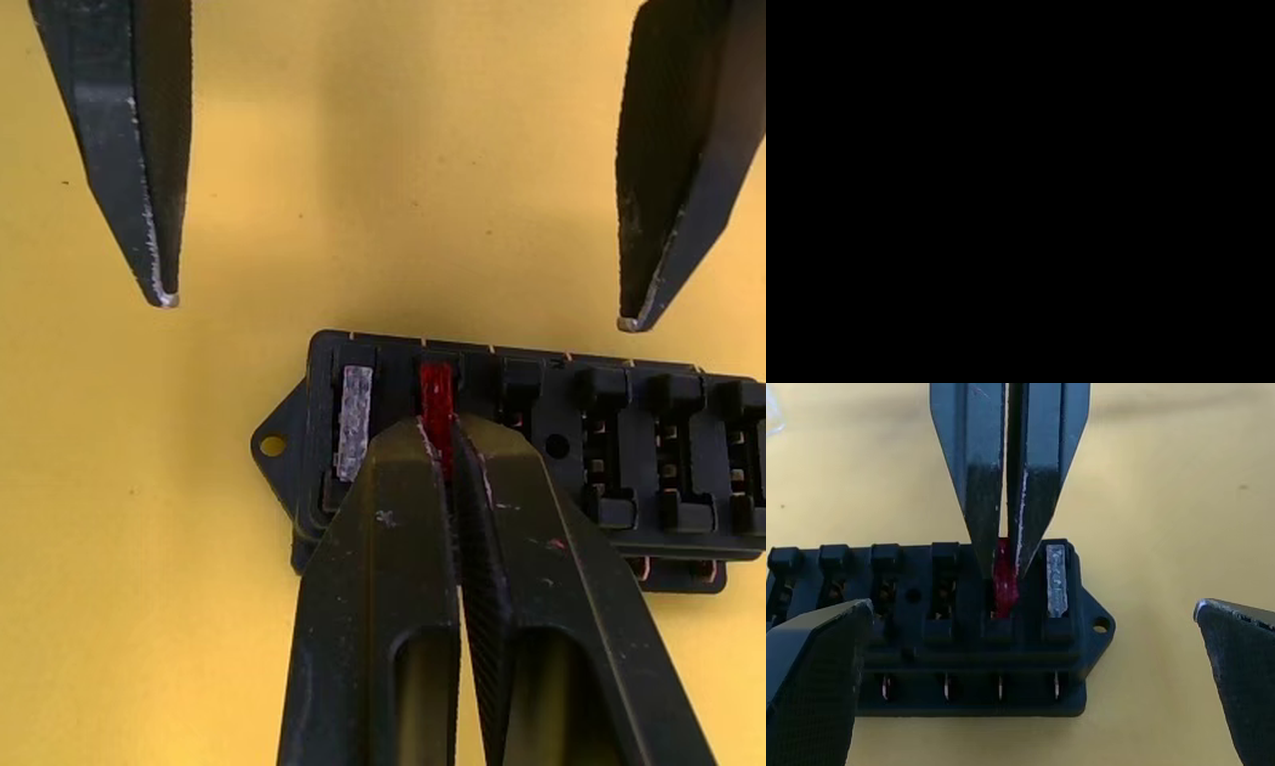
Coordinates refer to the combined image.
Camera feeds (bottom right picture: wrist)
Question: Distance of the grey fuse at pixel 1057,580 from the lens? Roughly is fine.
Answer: Somewhere near 13 cm.

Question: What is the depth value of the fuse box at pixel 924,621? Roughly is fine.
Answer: Maybe 12 cm.

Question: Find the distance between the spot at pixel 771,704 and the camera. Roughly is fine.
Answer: The spot at pixel 771,704 sits about 6 cm away.

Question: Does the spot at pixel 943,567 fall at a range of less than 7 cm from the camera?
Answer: Nope

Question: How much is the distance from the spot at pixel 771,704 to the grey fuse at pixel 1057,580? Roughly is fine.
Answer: ~8 cm

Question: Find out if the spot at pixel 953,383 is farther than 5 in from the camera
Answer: Nope

